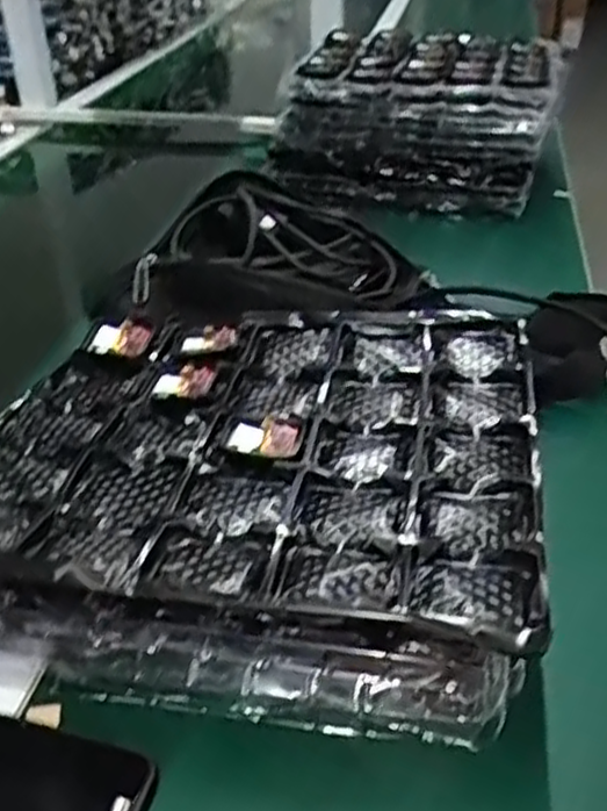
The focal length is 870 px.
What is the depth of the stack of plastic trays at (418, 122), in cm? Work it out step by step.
Endpoints: (279, 95), (554, 118)
Actual size ≈ 32.4 cm
Size in pixels = √((554 − 279)² + (118 − 95)²) = 276 px
Distance from the camera = focal length × actual size ÷ size in pixels = 870 × 32.4 ÷ 276 = 102.1 cm
